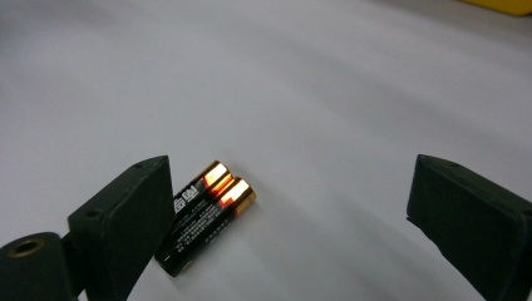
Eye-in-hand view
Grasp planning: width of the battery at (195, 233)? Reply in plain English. My estimate is 1.4 cm.
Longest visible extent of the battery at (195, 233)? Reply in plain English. 4.9 cm end to end.
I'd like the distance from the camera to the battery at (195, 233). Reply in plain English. Looks like 11.8 cm.
